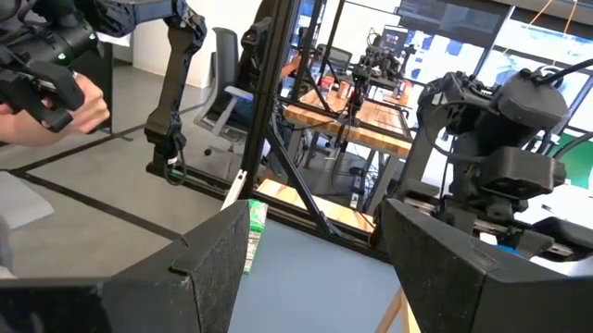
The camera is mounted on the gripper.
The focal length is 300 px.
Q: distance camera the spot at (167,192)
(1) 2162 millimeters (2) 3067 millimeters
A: (1) 2162 millimeters
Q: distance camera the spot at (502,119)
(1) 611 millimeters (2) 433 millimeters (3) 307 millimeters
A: (3) 307 millimeters
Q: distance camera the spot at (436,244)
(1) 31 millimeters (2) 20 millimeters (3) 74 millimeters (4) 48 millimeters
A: (3) 74 millimeters
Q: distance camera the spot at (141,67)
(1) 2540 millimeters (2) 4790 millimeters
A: (2) 4790 millimeters
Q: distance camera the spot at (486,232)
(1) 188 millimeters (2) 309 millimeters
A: (2) 309 millimeters
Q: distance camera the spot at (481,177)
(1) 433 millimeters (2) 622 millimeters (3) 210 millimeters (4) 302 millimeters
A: (4) 302 millimeters
